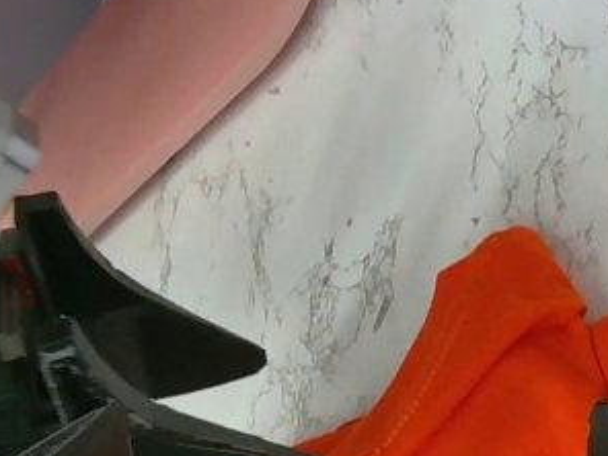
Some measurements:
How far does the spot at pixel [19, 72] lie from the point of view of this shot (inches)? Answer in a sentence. The spot at pixel [19, 72] is at a depth of 30.1 in.
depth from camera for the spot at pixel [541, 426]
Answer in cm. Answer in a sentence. Looking through the camera, the spot at pixel [541, 426] is about 29.3 cm away.
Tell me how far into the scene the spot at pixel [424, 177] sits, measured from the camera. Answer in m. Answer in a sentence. The camera is separated from the spot at pixel [424, 177] by 0.418 m.
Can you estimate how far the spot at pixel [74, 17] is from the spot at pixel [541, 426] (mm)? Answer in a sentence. The estimated distance from the spot at pixel [74, 17] to the spot at pixel [541, 426] is 633 mm.
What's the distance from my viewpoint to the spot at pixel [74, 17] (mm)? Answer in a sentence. The distance between the lens and the spot at pixel [74, 17] is 783 mm.
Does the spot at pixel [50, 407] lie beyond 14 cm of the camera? yes
